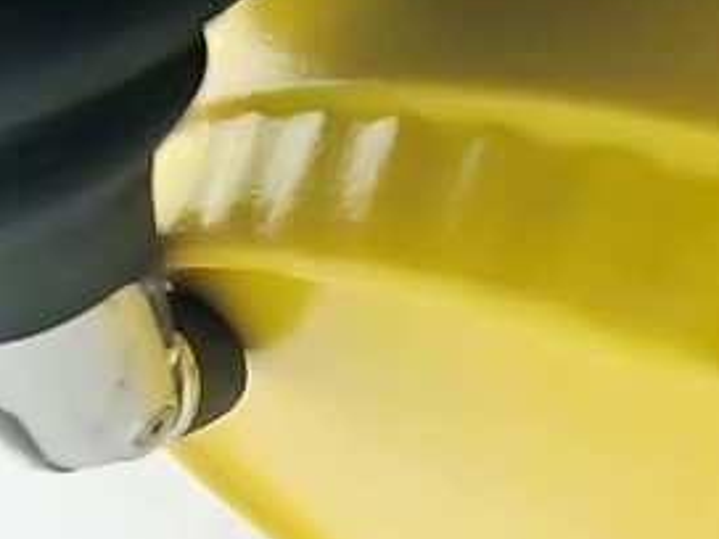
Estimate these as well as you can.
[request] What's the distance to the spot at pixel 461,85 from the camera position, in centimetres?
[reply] Estimated at 7.4 cm.
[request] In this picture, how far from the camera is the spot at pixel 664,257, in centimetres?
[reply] That's 6.1 cm.
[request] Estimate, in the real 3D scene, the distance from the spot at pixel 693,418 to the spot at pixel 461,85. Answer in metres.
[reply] 0.046 m
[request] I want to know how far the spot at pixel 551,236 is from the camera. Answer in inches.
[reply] 2.6 in, roughly.
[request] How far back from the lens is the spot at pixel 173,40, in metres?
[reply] Depth: 0.062 m.
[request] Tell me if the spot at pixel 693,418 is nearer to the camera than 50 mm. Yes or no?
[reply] No
